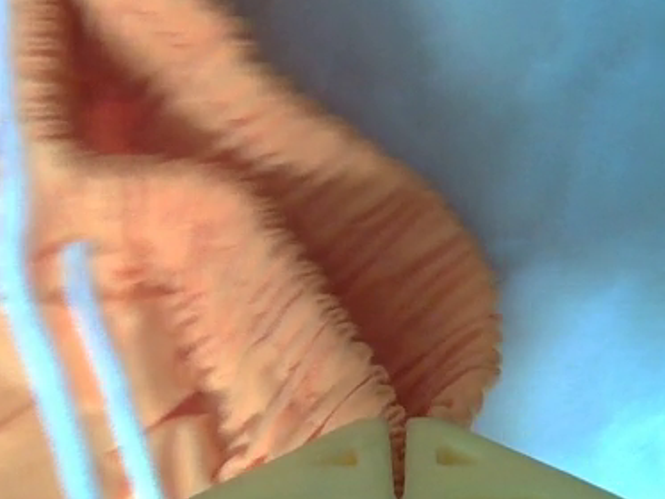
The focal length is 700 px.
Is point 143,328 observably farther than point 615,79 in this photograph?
Yes

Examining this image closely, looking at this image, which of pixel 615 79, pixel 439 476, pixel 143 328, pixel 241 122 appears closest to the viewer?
pixel 439 476

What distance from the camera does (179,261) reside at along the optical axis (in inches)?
5.47

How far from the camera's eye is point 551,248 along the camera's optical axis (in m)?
0.115

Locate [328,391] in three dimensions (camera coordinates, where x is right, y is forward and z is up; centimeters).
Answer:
(0.0, 11.5, -2.2)

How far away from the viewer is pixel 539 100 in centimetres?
10.9

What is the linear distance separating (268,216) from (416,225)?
2.5 centimetres

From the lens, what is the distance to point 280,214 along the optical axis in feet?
0.406

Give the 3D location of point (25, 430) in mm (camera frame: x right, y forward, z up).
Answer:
(-93, 227, -55)

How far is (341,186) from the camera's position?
12.0cm

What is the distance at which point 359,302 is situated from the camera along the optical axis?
0.394ft

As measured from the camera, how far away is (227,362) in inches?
5.33

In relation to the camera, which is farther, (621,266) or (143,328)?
(143,328)

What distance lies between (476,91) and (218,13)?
0.048 m

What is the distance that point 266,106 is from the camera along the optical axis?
123 mm

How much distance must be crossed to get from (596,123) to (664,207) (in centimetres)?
1.6

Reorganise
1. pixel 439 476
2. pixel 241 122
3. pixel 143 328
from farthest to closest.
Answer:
1. pixel 143 328
2. pixel 241 122
3. pixel 439 476

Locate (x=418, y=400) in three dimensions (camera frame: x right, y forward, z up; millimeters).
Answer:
(14, 115, -24)

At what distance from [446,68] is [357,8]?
0.022m

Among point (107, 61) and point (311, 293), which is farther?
point (107, 61)

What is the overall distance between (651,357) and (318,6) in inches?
3.40

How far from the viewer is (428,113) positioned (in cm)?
12.3

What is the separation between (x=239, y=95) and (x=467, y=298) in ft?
0.176
